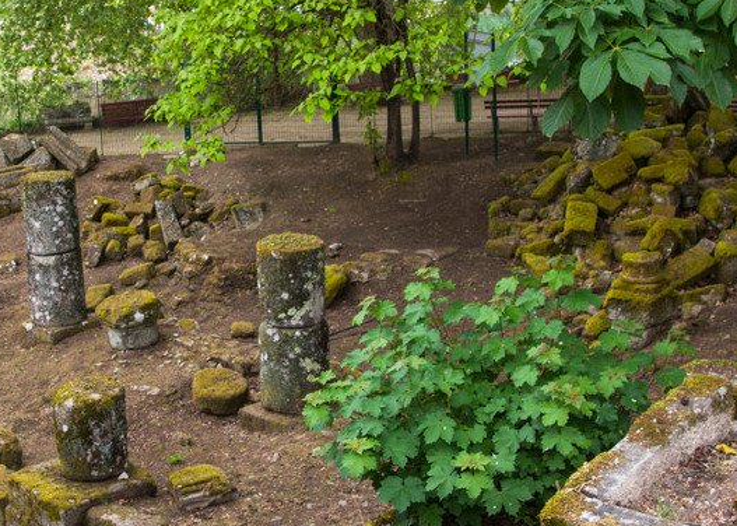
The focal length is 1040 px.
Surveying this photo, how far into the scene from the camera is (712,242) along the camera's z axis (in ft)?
36.1

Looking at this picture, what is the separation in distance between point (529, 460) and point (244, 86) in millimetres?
11154

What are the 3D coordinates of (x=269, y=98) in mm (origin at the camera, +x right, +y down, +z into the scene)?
(-1765, -2948, 18743)

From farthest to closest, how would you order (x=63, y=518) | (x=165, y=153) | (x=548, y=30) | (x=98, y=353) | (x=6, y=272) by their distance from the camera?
(x=165, y=153) → (x=6, y=272) → (x=98, y=353) → (x=63, y=518) → (x=548, y=30)

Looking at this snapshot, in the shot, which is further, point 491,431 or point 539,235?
point 539,235

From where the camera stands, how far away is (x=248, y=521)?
25.6ft

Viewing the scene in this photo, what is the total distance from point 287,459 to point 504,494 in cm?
460

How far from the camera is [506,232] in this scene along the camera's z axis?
42.7 feet

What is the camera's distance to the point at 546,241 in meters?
12.0

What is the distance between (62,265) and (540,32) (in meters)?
9.46

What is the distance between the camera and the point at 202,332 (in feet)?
41.1

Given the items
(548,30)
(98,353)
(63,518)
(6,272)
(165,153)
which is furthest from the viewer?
(165,153)

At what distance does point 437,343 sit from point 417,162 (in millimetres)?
11107

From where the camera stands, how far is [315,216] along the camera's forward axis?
14962 millimetres

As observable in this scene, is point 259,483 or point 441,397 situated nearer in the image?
point 441,397

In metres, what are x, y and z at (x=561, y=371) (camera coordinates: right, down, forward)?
(0.97, 0.54, 5.16)

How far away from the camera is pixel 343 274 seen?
12.6 m

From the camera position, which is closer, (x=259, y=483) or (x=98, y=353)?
(x=259, y=483)

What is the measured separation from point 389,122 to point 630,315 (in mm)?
6609

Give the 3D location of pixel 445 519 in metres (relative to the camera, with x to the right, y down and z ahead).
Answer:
(0.37, 1.22, 4.98)

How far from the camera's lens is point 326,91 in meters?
11.7

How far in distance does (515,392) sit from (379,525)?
90 centimetres

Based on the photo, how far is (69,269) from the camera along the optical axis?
42.4ft
